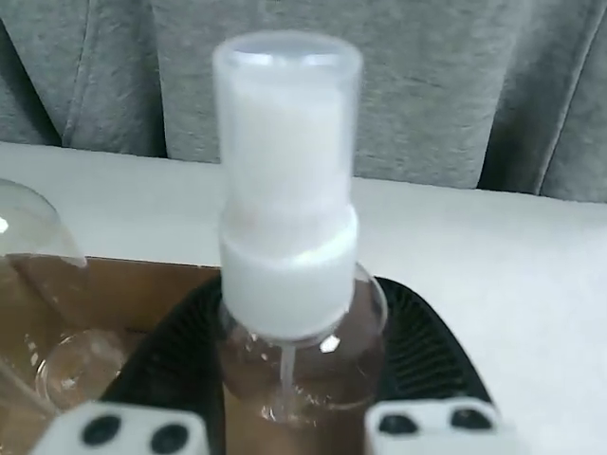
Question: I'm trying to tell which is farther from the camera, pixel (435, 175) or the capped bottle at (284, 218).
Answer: pixel (435, 175)

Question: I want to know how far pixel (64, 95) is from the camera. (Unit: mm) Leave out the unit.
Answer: 256

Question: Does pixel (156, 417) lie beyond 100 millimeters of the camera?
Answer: no

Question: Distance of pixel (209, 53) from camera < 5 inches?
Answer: no

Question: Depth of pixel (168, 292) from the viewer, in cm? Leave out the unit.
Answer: 17.3

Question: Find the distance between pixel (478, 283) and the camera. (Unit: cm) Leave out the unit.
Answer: 23.1

